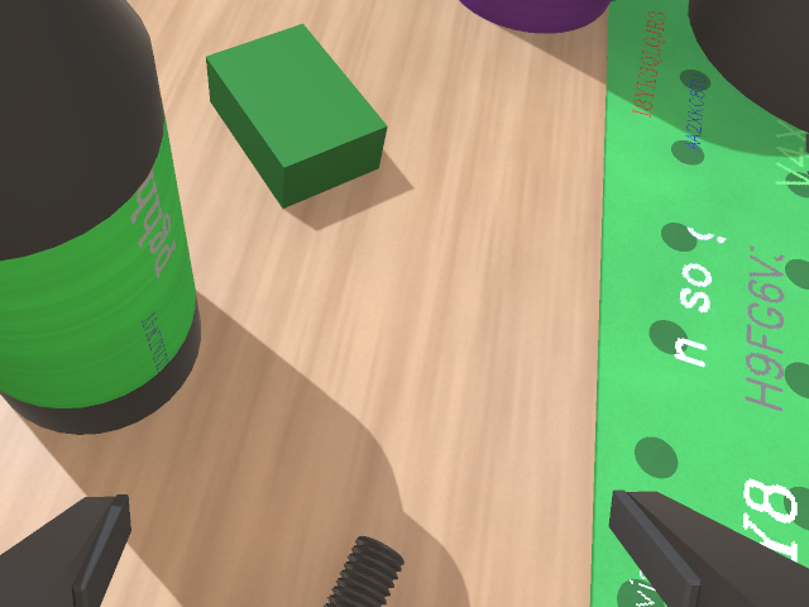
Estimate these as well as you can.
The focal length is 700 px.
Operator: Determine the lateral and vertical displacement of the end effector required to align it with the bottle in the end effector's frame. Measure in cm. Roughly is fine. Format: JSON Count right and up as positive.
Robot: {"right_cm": -4, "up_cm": 5}
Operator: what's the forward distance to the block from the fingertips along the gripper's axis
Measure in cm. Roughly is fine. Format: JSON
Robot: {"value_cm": 8}
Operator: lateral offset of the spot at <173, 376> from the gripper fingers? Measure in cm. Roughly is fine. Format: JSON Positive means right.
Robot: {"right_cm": -4}
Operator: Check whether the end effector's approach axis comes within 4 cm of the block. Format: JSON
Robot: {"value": false}
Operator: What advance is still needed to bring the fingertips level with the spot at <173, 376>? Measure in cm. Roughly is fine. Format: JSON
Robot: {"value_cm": 4}
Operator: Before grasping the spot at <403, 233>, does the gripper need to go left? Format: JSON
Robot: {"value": false}
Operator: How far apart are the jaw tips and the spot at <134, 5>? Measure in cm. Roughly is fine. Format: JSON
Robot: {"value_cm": 17}
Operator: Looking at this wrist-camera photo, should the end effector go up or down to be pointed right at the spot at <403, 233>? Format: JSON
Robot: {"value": "up"}
